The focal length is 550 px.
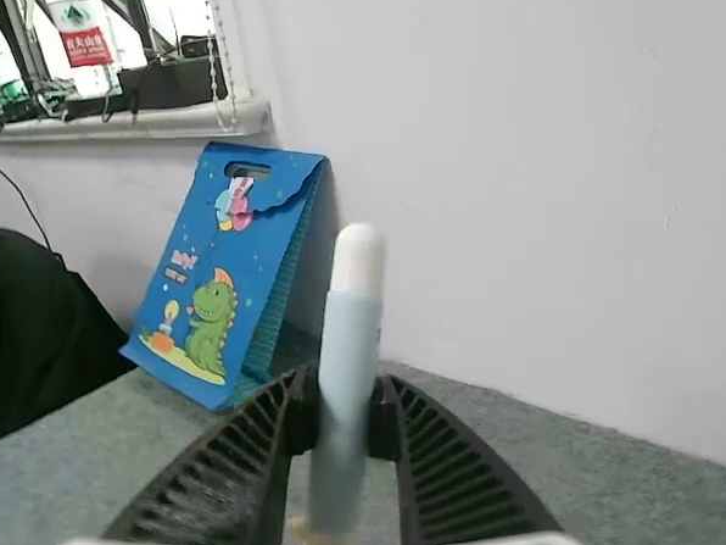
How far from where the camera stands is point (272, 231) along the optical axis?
55.1cm

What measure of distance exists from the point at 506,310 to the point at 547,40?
21.5 centimetres

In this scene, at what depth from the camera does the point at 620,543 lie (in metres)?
0.344

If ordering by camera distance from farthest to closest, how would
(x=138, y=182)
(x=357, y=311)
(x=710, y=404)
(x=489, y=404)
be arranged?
(x=138, y=182), (x=489, y=404), (x=710, y=404), (x=357, y=311)

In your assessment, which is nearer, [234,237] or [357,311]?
[357,311]

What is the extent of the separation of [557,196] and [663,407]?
18.1 cm

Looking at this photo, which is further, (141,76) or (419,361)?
(141,76)

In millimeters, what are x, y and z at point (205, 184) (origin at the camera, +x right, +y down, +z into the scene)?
(-179, -99, 632)

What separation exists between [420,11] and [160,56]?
1.384ft

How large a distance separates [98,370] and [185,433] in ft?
1.015

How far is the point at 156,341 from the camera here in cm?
60.4

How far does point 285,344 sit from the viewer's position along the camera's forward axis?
63.4cm

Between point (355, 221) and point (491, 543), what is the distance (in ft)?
1.600

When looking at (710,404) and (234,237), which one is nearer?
(710,404)

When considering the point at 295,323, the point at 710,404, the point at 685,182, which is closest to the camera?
the point at 685,182

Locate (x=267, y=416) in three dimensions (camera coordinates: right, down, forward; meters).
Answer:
(-0.019, 0.029, 0.111)

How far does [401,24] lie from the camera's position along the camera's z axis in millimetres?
445

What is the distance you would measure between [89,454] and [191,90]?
40.8 centimetres

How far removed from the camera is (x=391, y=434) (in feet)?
0.382

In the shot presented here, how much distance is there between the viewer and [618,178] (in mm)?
376

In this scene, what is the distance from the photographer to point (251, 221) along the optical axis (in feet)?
1.874

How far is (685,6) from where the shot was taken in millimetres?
317

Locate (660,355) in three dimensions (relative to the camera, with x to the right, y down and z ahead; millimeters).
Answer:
(220, 61, 400)
